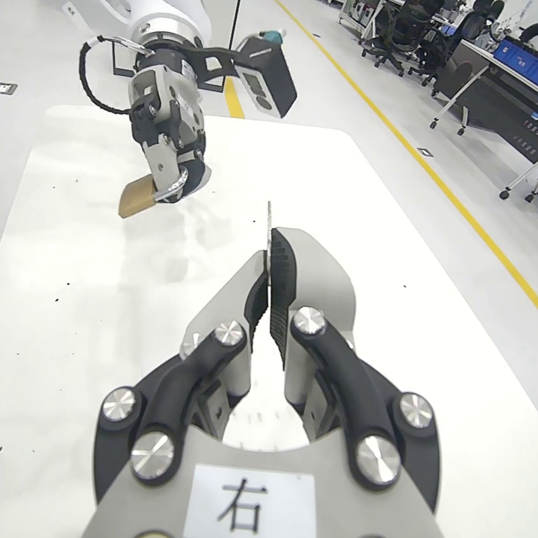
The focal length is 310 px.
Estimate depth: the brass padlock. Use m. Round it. about 0.26m
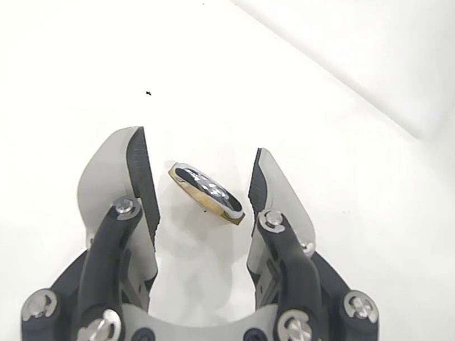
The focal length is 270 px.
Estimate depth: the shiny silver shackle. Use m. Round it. about 0.14m
